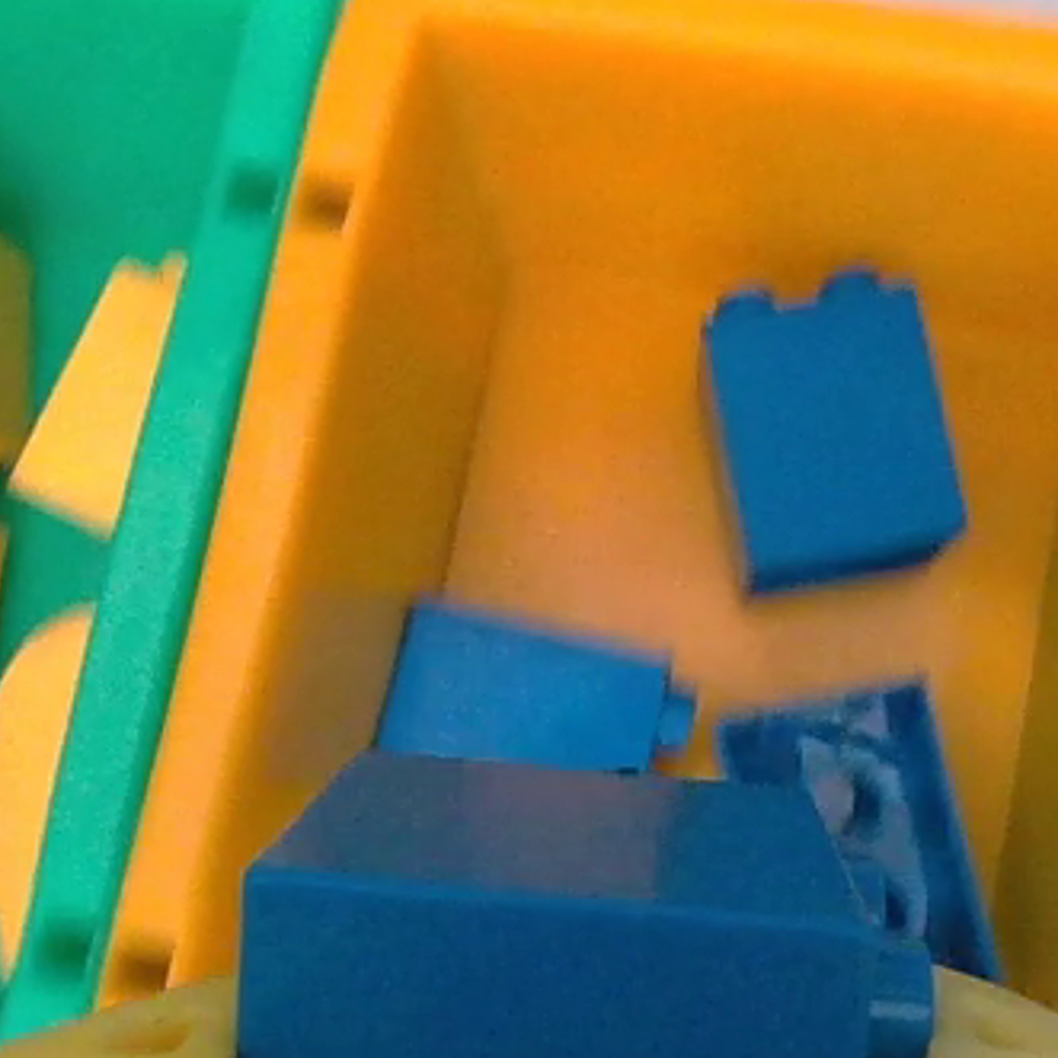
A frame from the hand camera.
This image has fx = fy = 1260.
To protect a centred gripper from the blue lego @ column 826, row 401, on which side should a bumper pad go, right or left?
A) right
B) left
A

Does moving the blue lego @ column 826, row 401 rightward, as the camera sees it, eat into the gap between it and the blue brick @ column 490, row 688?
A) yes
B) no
B

